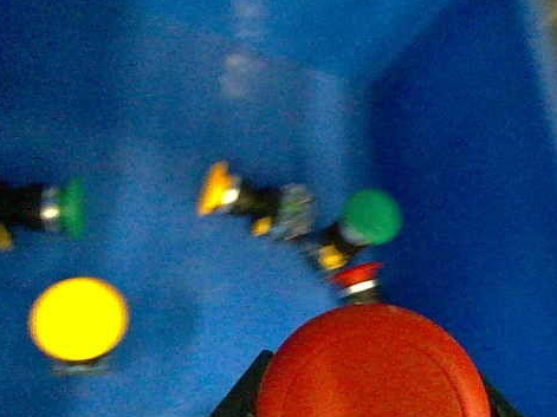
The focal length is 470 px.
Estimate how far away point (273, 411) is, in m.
0.07
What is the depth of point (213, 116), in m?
0.36
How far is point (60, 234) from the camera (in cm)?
28.1
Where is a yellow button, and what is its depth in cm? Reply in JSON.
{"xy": [81, 315], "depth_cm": 20.7}
